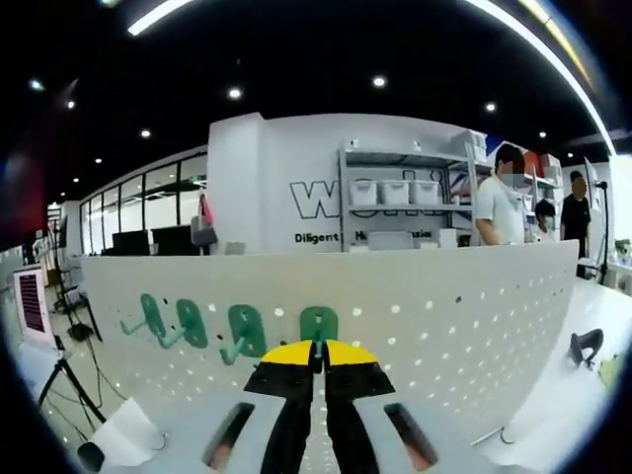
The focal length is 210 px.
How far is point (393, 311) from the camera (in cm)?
12.7
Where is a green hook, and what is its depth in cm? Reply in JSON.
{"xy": [318, 323], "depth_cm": 12.9}
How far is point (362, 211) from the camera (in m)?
2.459
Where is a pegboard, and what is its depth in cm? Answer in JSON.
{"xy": [464, 316], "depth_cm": 12.6}
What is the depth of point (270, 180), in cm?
248.6
